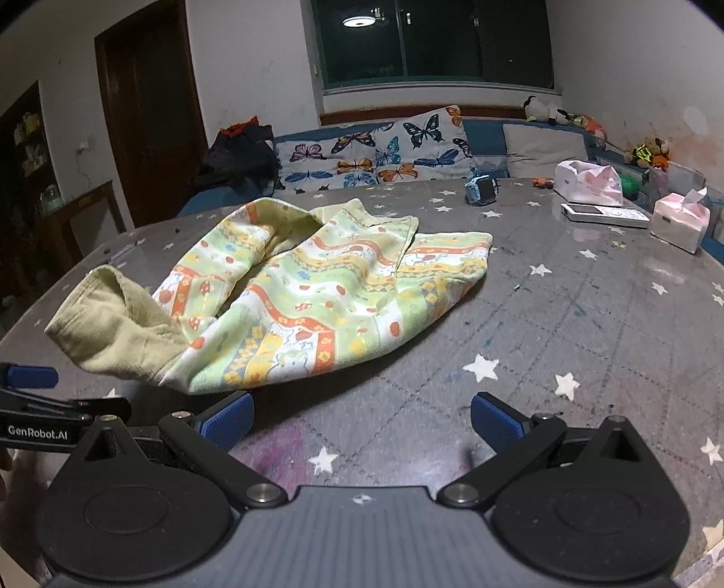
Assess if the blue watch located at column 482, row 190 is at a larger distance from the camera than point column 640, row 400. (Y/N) Y.
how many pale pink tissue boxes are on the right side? Two boxes.
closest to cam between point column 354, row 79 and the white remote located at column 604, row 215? white remote located at column 604, row 215
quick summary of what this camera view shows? A black gripper with blue pads faces a grey surface with white stars, where a colorful patterned cloth lies in a room with butterfly-print cushions at the back.
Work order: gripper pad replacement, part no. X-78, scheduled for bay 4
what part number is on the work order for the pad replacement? The part number is X-78.
